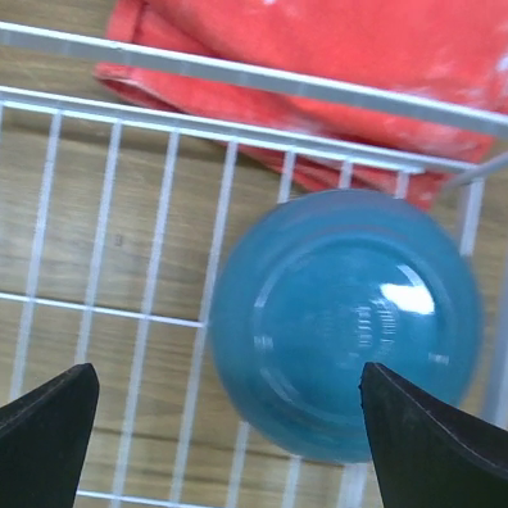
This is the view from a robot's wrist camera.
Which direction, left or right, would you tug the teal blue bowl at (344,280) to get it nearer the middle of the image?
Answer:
Left
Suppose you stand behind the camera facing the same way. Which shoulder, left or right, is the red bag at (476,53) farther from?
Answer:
Left
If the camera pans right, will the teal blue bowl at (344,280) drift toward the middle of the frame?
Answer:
Yes
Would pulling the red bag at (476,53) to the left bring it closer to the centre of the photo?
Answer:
Yes
